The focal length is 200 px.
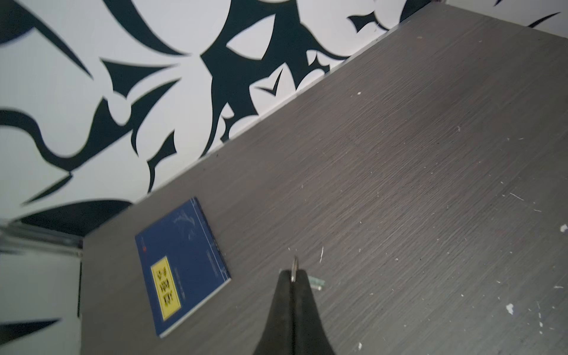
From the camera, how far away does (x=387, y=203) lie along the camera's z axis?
1.129ft

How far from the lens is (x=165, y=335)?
0.32m

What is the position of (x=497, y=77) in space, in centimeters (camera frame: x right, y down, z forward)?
(43.1, -18.1, 41.4)

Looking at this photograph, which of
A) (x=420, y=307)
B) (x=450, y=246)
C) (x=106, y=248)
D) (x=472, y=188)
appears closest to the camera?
(x=420, y=307)

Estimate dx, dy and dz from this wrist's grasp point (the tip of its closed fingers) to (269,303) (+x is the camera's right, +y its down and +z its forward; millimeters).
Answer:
(-33, 147, 218)

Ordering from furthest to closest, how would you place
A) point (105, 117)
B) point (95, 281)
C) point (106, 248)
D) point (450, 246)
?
1. point (106, 248)
2. point (95, 281)
3. point (105, 117)
4. point (450, 246)

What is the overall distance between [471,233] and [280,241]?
296 mm

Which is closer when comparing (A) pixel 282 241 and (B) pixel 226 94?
(A) pixel 282 241

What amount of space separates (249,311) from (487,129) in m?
0.51

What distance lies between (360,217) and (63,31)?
1.688 ft

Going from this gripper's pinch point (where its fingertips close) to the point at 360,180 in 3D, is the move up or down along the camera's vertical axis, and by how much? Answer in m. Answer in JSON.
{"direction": "up", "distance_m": 0.031}

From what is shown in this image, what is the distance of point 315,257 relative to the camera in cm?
32.9

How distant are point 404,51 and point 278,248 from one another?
1.792ft

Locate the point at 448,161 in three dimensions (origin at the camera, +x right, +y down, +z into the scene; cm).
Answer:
(28.0, -1.2, 35.4)

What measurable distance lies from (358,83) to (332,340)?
49.0 centimetres

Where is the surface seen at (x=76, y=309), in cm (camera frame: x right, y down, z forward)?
(-46.0, 28.0, 42.6)

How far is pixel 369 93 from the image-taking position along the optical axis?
47.3 cm

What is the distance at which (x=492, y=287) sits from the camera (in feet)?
0.86

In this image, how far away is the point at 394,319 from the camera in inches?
10.63

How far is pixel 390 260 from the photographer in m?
0.30

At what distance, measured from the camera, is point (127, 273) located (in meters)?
0.39

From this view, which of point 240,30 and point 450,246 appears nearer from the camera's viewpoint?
point 450,246

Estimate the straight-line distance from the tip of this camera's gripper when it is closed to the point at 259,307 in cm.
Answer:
27.2

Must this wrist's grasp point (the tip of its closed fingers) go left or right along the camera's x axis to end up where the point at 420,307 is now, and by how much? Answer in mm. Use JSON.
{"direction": "right", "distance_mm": 176}

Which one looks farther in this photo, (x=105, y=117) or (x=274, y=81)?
(x=274, y=81)

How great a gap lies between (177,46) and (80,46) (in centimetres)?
13.1

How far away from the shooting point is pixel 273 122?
0.50 m
